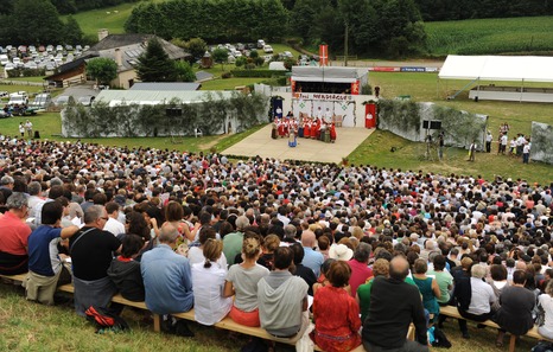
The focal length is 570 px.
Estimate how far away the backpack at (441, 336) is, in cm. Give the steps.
Edges: (439, 327), (439, 347)
Actual size ≈ 28.6 cm
Apparent size = 347 - 327 = 20 px
Depth = focal length * actual size / apparent size = 570 * 28.6 / 20 = 815.1 cm
